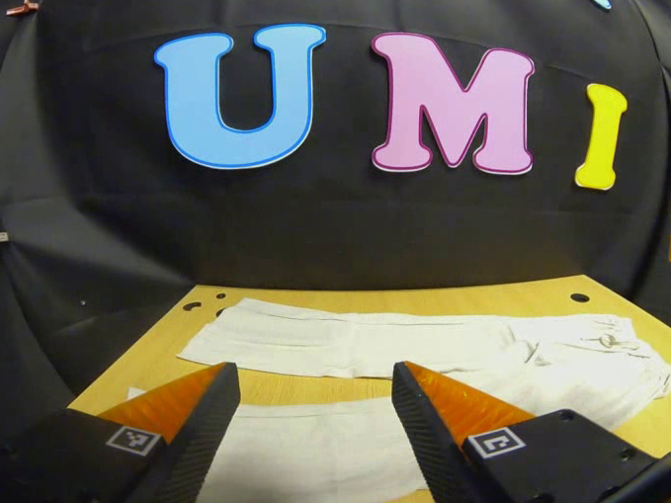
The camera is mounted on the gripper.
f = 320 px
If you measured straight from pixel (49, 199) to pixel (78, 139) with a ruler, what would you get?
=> About 184 millimetres, straight-line.
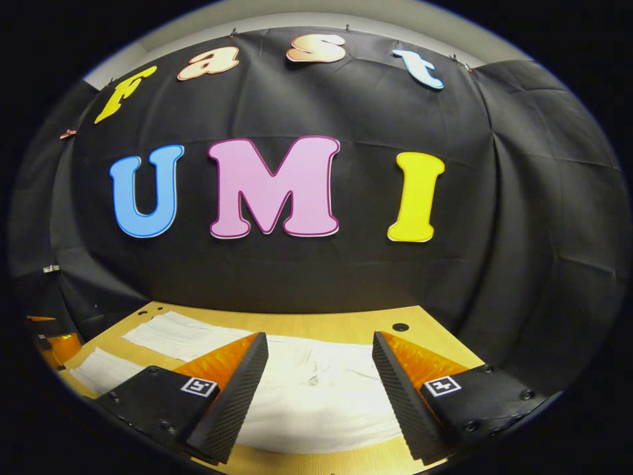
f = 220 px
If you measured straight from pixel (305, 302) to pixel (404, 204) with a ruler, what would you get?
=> About 455 millimetres, straight-line.
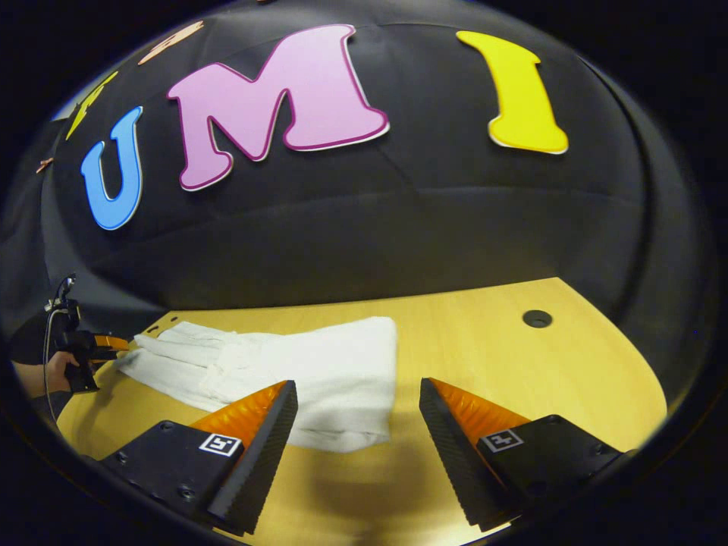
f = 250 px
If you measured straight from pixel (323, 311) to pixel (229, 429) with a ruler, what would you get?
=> About 421 millimetres, straight-line.
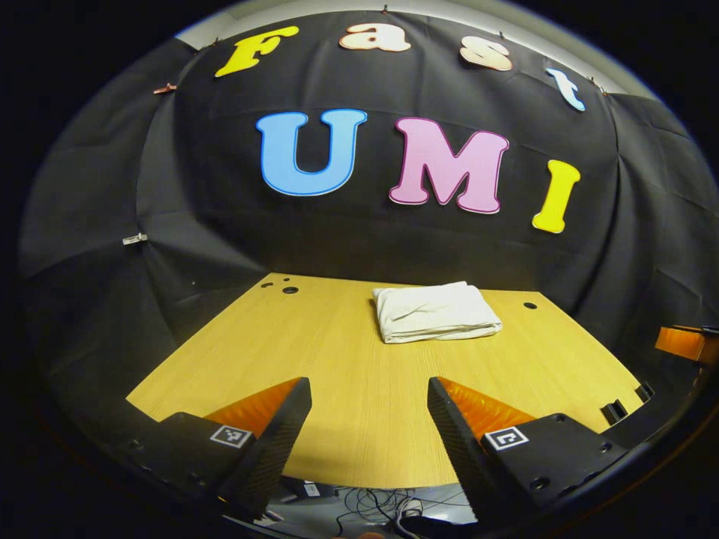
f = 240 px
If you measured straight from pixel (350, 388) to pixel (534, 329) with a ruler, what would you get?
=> About 573 millimetres, straight-line.
